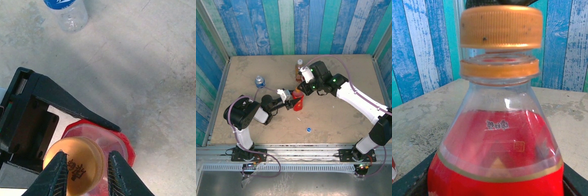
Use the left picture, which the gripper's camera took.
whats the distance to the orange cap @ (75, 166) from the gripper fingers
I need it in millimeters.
11 mm
